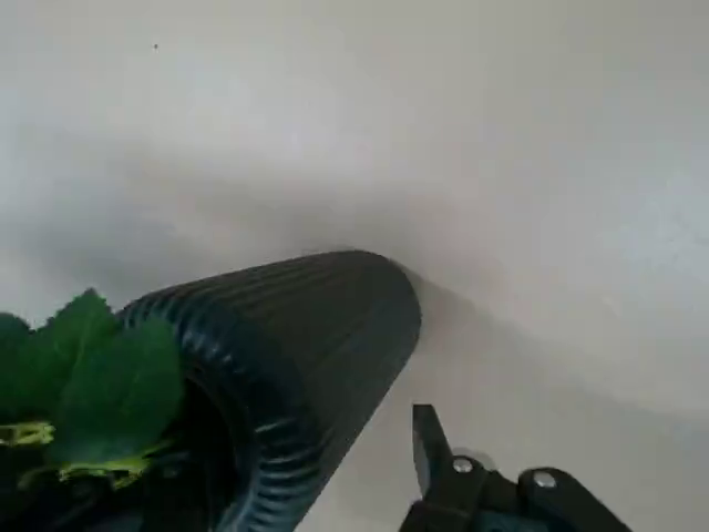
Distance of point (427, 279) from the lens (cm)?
It's 29.4 cm away.
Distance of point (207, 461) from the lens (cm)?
It's 11.3 cm away.
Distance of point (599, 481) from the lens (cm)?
It's 27.4 cm away.
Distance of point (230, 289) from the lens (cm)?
It's 14.2 cm away.
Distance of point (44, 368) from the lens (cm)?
It's 10.2 cm away.
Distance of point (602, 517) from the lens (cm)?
It's 8.6 cm away.
